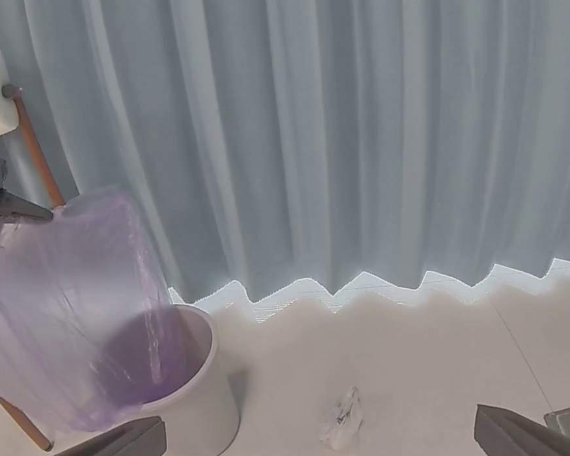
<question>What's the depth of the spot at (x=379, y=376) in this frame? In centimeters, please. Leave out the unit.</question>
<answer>65.9</answer>
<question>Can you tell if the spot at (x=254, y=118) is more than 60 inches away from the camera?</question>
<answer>no</answer>
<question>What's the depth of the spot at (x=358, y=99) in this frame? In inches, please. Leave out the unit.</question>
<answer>27.4</answer>
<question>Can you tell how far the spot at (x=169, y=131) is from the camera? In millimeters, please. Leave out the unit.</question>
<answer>773</answer>
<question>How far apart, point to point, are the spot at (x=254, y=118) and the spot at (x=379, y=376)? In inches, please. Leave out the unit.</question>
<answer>24.9</answer>
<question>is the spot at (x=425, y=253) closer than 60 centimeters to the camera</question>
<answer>no</answer>
